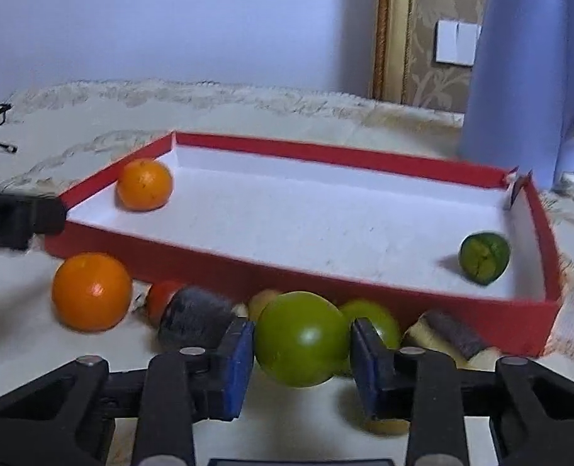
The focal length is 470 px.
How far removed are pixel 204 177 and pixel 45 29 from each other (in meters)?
1.05

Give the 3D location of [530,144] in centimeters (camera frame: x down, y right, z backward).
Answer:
(-8.6, 23.9, -41.3)

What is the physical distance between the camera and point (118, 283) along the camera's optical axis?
0.23 meters

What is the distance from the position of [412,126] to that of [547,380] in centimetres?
56.6

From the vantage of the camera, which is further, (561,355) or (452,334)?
(561,355)

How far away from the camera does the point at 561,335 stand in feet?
0.75

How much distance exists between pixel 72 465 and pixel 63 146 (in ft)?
1.74

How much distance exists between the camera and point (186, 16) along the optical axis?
1047 millimetres

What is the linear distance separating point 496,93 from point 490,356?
0.33 metres

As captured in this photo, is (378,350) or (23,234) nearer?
(378,350)

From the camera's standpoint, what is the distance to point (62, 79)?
1.16 m

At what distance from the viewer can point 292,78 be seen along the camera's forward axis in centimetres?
107.7

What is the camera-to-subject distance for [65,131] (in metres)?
0.57

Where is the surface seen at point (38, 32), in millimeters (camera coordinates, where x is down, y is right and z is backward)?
(-557, -705, -1107)

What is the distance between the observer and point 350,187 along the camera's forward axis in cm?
39.8

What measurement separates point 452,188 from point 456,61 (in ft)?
2.18

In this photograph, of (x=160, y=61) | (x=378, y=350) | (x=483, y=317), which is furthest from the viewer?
(x=160, y=61)

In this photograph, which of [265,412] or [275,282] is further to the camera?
[275,282]

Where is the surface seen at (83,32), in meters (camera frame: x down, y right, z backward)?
(-0.531, -0.549, -1.094)

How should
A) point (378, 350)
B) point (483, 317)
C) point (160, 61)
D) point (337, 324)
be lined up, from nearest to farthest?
point (378, 350)
point (337, 324)
point (483, 317)
point (160, 61)

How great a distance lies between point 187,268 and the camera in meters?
0.25

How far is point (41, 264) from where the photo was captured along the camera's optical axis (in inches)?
11.27

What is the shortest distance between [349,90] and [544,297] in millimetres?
919
